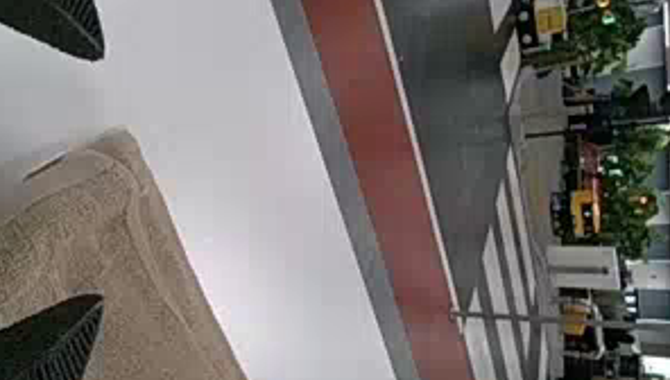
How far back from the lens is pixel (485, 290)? About 4.6 metres.
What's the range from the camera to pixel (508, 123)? About 6.5 metres.
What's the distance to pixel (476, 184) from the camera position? About 4.7 metres.
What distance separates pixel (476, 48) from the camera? About 5.2 metres.
